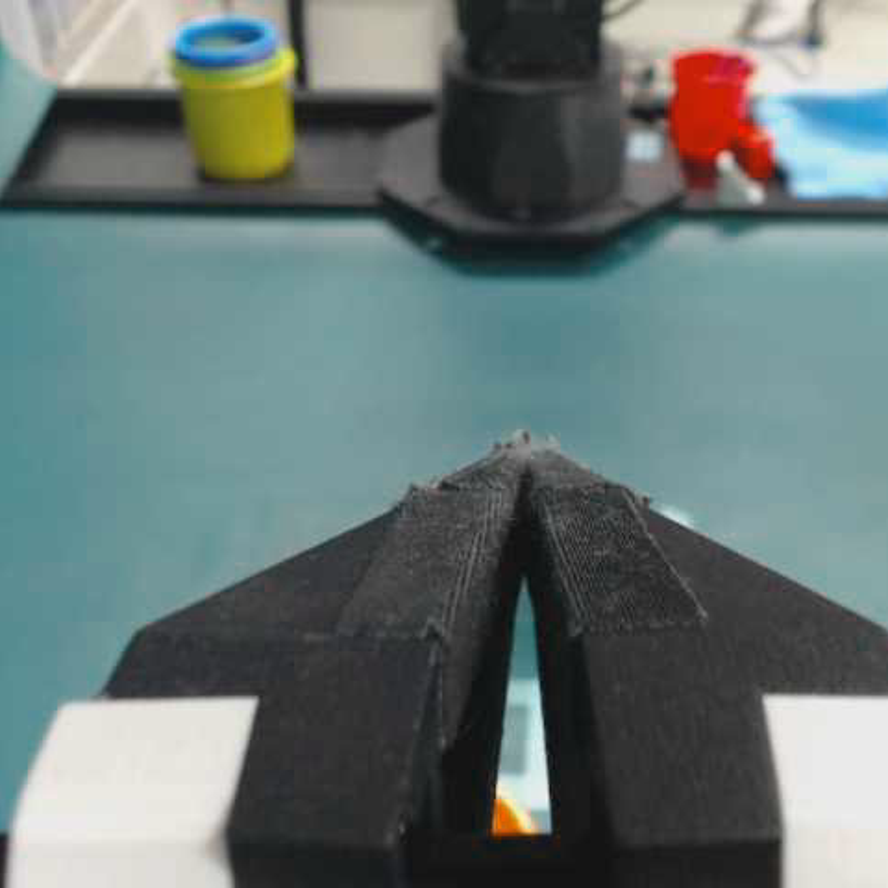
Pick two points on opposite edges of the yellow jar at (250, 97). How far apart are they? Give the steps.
Physical span ≈ 8.8 cm
Opposite edges: (182, 97), (293, 97)
Span in pixels = 293 − 182 = 111 px
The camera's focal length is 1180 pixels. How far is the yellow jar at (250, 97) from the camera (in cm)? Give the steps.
Distance from the camera = focal length × physical span ÷ span in pixels = 1180 × 8.8 ÷ 111 = 93.5 cm
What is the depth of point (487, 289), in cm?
80.0
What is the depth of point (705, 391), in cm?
68.0
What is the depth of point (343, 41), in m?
2.805
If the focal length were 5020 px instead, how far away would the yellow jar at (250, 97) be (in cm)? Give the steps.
Distance from the camera = focal length × physical span ÷ span in pixels = 5020 × 8.8 ÷ 111 = 398.0 cm
